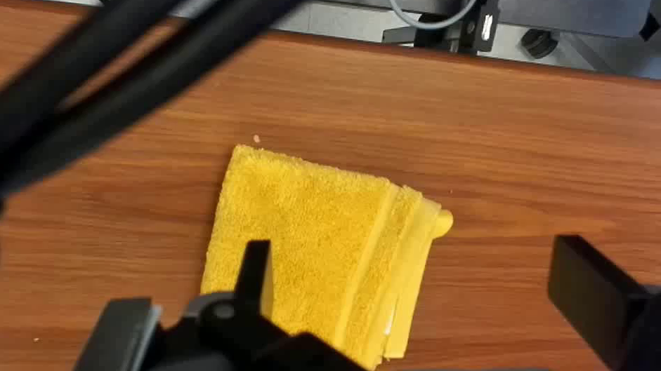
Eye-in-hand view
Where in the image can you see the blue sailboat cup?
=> no blue sailboat cup in this image
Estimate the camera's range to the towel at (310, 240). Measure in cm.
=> 40.2 cm
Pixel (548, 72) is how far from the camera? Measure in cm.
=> 43.0 cm
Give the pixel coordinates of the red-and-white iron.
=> can't see any red-and-white iron
